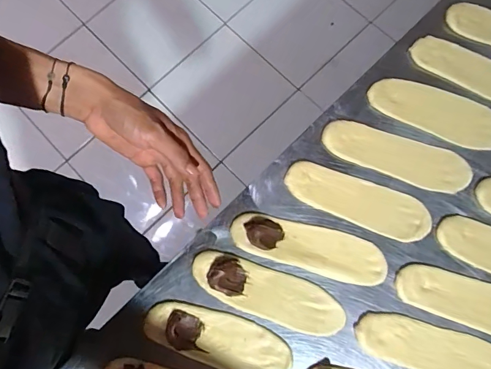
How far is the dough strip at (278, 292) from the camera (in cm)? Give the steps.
Edges: (191, 267), (346, 320)
True size ~ 21.3 cm
Size in the image = sqrt((346 - 191)**2 + (320 - 267)**2) = 164 px
Focal length ~ 390 px
Depth = focal length * true size / size in the image = 390 * 21.3 / 164 = 50.7 cm
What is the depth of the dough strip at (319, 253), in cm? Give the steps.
Edges: (231, 223), (387, 272)
True size ~ 21.8 cm
Size in the image = sqrt((387 - 231)**2 + (272 - 223)**2) = 164 px
Depth = focal length * true size / size in the image = 390 * 21.8 / 164 = 51.8 cm
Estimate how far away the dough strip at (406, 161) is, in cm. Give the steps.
Edges: (322, 133), (472, 180)
True size ~ 22.4 cm
Size in the image = sqrt((472 - 322)**2 + (180 - 133)**2) = 157 px
Depth = focal length * true size / size in the image = 390 * 22.4 / 157 = 55.6 cm
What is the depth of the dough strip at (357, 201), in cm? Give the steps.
Edges: (284, 176), (431, 227)
True size ~ 21.6 cm
Size in the image = sqrt((431 - 284)**2 + (227 - 176)**2) = 156 px
Depth = focal length * true size / size in the image = 390 * 21.6 / 156 = 54.0 cm
